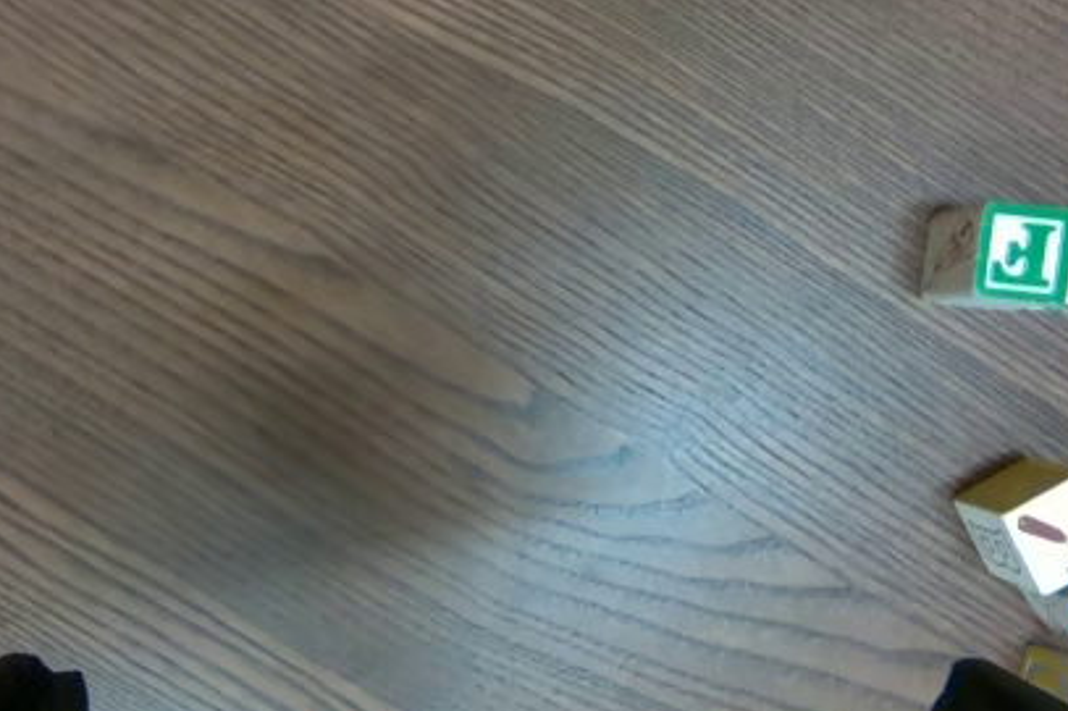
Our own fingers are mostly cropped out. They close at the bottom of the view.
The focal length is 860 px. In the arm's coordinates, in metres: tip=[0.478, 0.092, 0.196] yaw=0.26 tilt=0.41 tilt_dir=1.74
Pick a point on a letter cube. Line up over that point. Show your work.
Letter cube: pixel (1035, 518)
Going straight down, the gripper lands at: (449, 478)
Error right in the picture ≈ 0.186 m
Error up in the picture ≈ -0.008 m
Picture right, in the arm's axes = (cos(yaw), sin(yaw)) = (cos(0.26), sin(0.26)) = (0.966, 0.257)
Picture up, in the arm's axes = (-sin(yaw), cos(yaw)) = (-0.257, 0.966)
Move = error right * picture right + error up * picture up = 0.186 * (0.966, 0.257) + (-0.008) * (-0.257, 0.966) = (0.182, 0.040) m
New position = tip + move = (0.478, 0.092) + (0.182, 0.040) = (0.660, 0.132) m
Length of the move = sqrt(0.182^2 + 0.040^2) = 0.186 m
Lined up before moving (within 0.02 m)? 0.186 >= 0.02, so no
